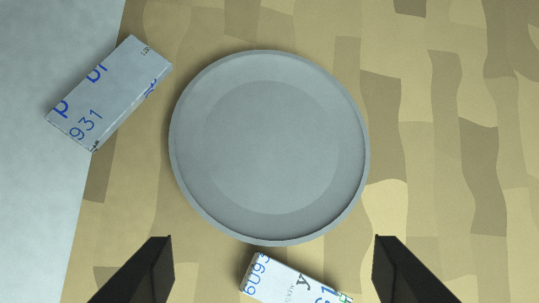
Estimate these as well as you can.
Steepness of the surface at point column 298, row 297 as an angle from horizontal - 0 deg
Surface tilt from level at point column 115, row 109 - 0 deg
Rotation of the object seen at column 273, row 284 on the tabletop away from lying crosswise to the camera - 25 deg
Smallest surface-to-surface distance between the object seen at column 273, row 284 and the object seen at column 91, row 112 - 0.121 metres
